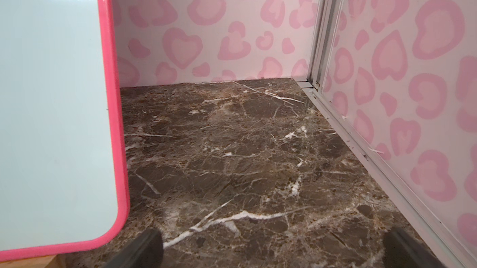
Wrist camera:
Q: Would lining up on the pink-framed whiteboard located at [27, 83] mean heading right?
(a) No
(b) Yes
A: (a)
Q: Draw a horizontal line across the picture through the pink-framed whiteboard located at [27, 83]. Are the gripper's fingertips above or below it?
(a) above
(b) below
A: (b)
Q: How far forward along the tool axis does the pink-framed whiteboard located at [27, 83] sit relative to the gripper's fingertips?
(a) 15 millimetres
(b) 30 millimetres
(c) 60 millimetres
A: (c)
